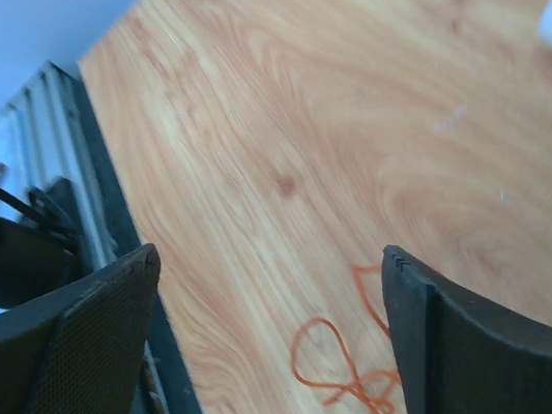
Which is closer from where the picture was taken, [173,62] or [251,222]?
[251,222]

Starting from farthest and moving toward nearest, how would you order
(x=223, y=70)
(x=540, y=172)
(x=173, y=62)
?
(x=173, y=62)
(x=223, y=70)
(x=540, y=172)

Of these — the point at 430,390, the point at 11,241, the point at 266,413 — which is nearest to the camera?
the point at 430,390

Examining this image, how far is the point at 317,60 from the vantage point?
0.315m

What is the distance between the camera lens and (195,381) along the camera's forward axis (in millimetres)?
266

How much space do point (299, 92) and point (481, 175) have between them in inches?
5.53

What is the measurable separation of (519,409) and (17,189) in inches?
19.90

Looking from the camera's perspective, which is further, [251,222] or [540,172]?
[251,222]

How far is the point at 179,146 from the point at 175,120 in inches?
1.18

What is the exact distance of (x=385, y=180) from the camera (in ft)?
0.821

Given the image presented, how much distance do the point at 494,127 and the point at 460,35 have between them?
0.227 feet

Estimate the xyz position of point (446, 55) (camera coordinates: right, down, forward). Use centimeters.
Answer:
(10.2, -9.0, 26.0)

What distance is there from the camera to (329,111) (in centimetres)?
29.1

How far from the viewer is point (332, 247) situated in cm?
25.2

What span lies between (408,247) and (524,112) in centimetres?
9.2

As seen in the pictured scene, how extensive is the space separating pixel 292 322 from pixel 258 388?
4.0 centimetres

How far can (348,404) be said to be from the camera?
21.5 cm

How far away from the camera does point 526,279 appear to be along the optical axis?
19.4 centimetres

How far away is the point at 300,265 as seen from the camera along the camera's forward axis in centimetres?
25.8

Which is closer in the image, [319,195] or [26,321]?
[26,321]

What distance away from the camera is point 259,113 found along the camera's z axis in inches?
12.79

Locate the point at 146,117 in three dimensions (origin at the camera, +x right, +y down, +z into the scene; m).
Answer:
(-0.115, -0.080, 0.400)

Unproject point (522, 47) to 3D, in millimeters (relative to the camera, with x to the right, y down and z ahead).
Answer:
(135, -88, 237)
